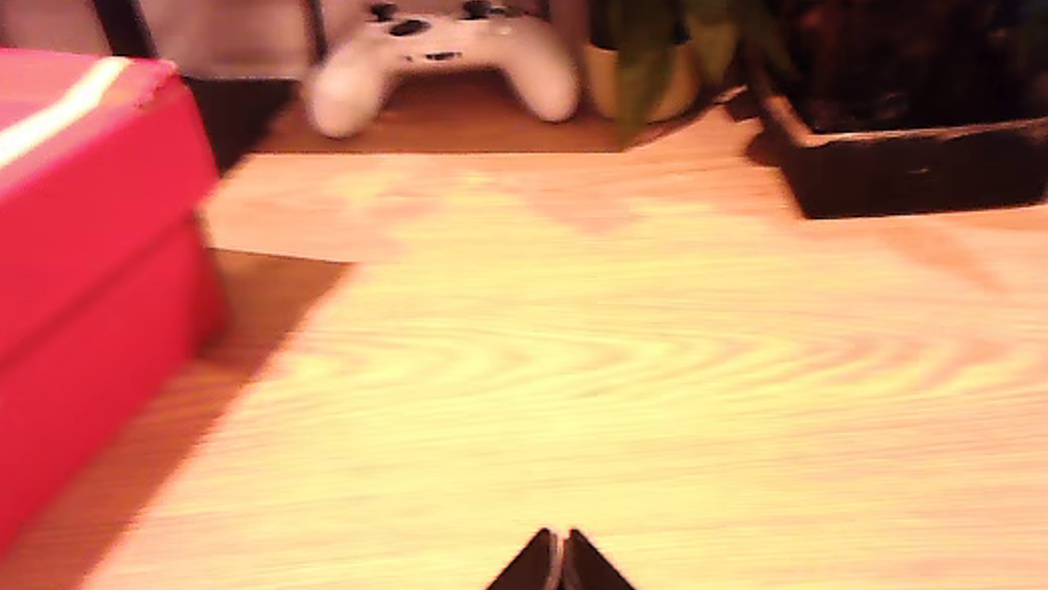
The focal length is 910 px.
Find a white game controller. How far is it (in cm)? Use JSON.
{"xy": [353, 85], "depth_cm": 54.0}
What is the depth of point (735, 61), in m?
0.56
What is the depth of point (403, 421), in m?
0.34
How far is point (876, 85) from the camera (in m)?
0.47
